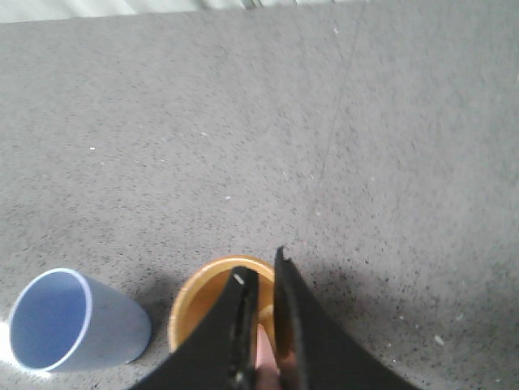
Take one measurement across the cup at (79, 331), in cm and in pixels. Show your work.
Physical size ≈ 7.3 cm
Opposite edges: (79, 273), (79, 370)
Size in the image = 370 - 273 = 97 px
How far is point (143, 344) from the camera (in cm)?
37.5
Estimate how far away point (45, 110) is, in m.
0.600
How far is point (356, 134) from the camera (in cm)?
41.6
